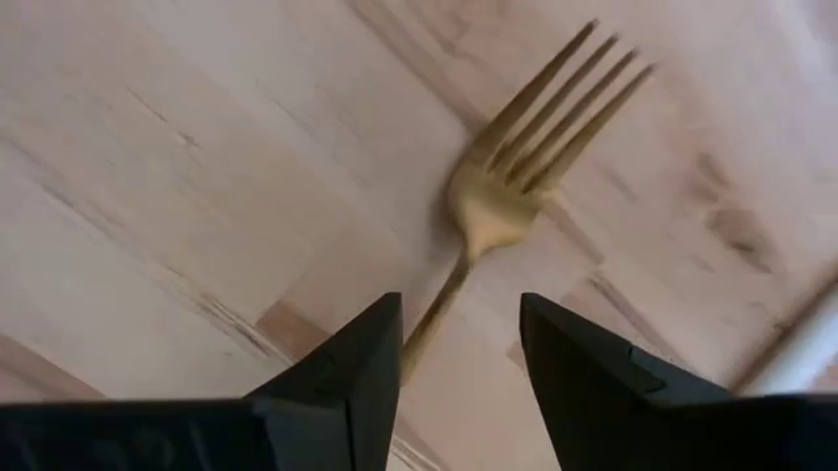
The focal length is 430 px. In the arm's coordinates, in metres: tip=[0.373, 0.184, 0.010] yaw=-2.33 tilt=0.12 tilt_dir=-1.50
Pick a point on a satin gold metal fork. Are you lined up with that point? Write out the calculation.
Satin gold metal fork: at (517, 170)
Where the gripper would land: (458, 281)
Error right in the image ≈ 0.018 m
Error up in the image ≈ 0.032 m
Image right, in the arm's axes = (cos(yaw), sin(yaw)) = (cos(-2.33), sin(-2.33)) = (-0.688, -0.725)
Image up, in the arm's axes = (-sin(yaw), cos(yaw)) = (0.725, -0.688)
Move = error right * image right + error up * image up = 0.018 * (-0.688, -0.725) + 0.032 * (0.725, -0.688) = (0.011, -0.035) m
Target = tip + move = (0.373, 0.184) + (0.011, -0.035) = (0.384, 0.149) m
Distance to move = sqrt(0.011^2 + (-0.035)^2) = 0.037 m
Lined up (within 0.02 m)? 0.037 >= 0.02, so no
